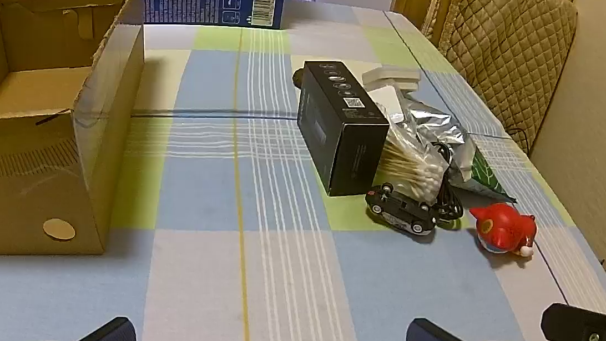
If the image is split into two equal columns numbered 0 and 1 from the left, which holds the figurine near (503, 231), column 0 or column 1?
column 1
In the sentence 'the toy car is ___ than the black box near (343, 128)', which word makes the sentence false, smaller or bigger?
bigger
Would moving the toy car leftward in the camera view bring it horizontally closer to the figurine?
no
Which of the toy car or the black box near (343, 128) would leave less free room in a box after being packed?
the black box
Suppose a robot must pull the toy car, not push it, so it lines up with the image centre. Which side of the toy car should the gripper hold, right or left?
left
